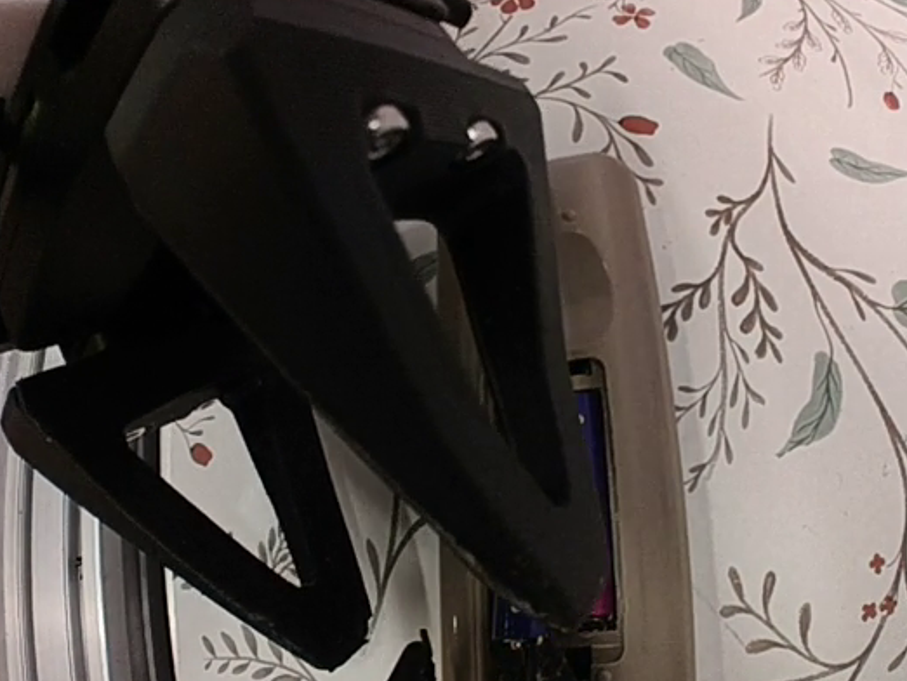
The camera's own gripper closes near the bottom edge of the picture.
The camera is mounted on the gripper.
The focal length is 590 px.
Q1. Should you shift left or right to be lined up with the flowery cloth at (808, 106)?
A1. right

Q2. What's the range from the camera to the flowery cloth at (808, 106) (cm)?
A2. about 14.6 centimeters

